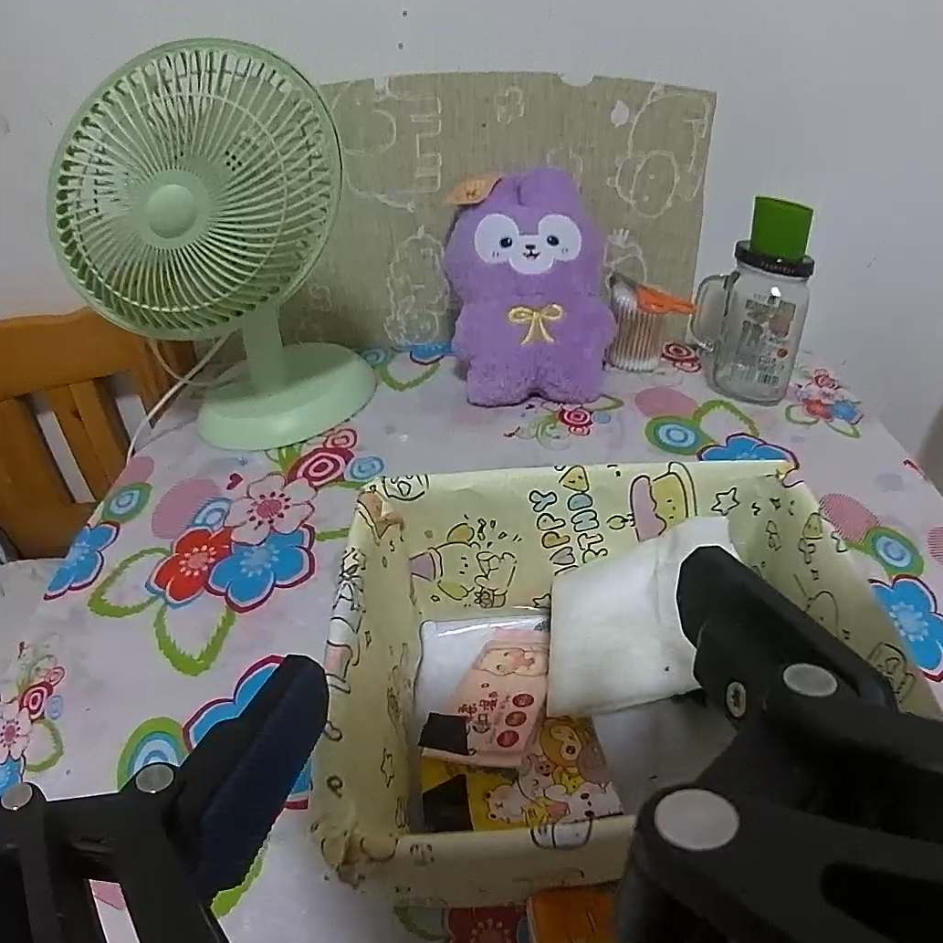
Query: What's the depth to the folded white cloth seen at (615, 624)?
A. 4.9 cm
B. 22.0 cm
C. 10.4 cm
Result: B.
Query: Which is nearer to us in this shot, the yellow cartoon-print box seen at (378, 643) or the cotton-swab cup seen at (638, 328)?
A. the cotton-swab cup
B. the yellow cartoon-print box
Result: B.
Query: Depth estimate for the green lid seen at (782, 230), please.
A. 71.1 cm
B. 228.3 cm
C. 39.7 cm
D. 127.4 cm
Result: C.
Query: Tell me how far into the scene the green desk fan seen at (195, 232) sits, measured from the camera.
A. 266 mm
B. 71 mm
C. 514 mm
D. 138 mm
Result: A.
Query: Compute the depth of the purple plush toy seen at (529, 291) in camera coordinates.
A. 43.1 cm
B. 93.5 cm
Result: A.
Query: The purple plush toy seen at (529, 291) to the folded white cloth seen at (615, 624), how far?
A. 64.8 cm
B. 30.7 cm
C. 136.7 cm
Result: B.
